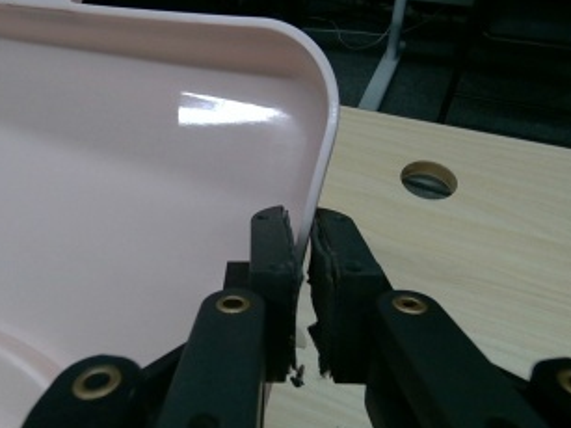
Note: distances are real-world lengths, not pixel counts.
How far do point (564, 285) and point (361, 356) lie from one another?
0.30 metres

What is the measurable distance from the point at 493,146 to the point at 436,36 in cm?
160.8

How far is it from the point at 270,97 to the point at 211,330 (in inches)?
3.99

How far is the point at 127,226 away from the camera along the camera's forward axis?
16.4cm

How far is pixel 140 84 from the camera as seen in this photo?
16.6cm

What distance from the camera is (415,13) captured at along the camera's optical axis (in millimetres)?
1731

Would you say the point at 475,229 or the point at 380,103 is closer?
the point at 475,229

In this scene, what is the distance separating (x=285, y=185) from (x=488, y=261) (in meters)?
0.24

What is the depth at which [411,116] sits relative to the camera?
1.45 m

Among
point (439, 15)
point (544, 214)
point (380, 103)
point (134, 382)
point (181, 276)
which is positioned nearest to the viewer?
point (134, 382)

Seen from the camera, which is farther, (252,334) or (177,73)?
(177,73)

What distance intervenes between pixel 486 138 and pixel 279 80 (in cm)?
34.2

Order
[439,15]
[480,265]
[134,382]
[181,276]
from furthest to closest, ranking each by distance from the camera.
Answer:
[439,15] → [480,265] → [181,276] → [134,382]

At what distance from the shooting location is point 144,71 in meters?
0.17

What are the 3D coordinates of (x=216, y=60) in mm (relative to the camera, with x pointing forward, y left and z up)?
(148, 26, 57)

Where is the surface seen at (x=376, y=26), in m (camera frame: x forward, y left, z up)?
(1.844, -0.408, 0.844)

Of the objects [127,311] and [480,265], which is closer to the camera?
[127,311]

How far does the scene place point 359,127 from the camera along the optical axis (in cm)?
43.1

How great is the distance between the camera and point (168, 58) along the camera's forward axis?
0.16 meters

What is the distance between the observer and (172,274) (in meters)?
0.15

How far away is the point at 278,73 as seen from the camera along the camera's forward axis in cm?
13.9

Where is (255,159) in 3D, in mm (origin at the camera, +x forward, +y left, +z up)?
(148, 11, 20)

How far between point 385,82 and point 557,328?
54.00 inches
